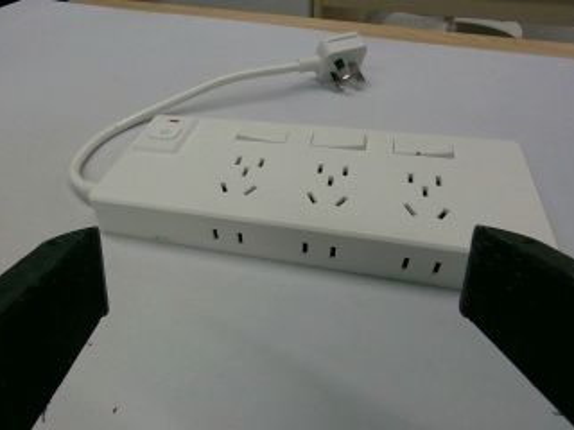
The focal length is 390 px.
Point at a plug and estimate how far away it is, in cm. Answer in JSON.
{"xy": [339, 52], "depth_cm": 29.6}
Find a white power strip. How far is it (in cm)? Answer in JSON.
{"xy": [343, 199], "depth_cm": 18.3}
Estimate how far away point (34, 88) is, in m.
0.362
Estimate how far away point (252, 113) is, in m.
0.294
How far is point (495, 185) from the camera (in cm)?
18.0
